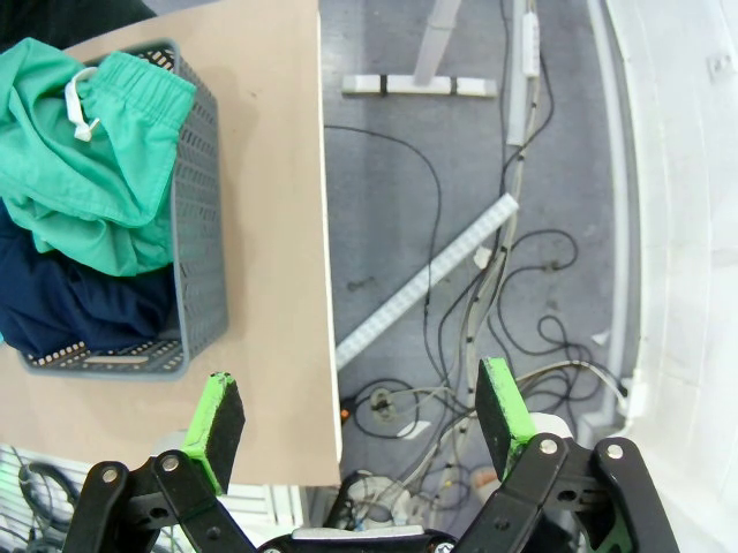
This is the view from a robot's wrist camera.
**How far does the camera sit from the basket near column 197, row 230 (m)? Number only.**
0.370

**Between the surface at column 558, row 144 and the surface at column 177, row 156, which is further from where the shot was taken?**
surface at column 558, row 144

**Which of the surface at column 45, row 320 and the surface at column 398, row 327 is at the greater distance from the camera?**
surface at column 398, row 327

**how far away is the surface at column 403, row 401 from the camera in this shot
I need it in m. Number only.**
1.214

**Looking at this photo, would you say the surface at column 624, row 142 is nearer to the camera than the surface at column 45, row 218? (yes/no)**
no

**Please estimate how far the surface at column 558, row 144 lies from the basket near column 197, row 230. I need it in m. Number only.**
1.097

